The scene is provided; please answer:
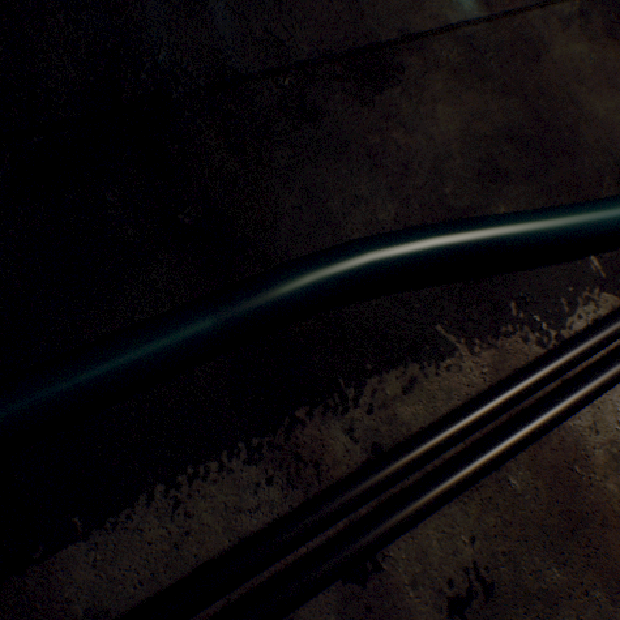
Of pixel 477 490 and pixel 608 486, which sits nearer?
pixel 477 490

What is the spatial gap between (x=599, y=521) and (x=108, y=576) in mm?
1229

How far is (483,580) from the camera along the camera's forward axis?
1.06 m

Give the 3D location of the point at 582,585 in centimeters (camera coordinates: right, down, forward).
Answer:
(67, 69, 113)

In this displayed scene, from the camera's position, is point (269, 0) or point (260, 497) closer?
point (260, 497)

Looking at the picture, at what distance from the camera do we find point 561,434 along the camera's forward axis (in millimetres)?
1240

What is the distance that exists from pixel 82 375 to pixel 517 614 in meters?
1.14

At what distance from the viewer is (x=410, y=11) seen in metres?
1.42

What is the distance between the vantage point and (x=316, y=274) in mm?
986

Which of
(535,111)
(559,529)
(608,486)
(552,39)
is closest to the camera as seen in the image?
(559,529)

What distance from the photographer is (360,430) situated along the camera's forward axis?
1.07m

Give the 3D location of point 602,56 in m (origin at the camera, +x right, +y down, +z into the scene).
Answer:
(1.11, -0.98, 1.74)

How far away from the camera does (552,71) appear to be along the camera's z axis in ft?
5.34

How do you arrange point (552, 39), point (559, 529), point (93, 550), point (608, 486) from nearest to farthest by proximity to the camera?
1. point (93, 550)
2. point (559, 529)
3. point (608, 486)
4. point (552, 39)

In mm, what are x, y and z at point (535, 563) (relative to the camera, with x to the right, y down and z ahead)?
(550, 629, 1109)

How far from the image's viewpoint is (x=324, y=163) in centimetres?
122

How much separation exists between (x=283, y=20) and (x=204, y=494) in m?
1.32

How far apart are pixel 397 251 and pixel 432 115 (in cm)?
61

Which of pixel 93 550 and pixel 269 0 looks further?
pixel 269 0

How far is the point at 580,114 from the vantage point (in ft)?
5.34

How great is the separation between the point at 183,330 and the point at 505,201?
112cm

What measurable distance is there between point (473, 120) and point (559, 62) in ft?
1.70

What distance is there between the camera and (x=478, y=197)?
1.38m
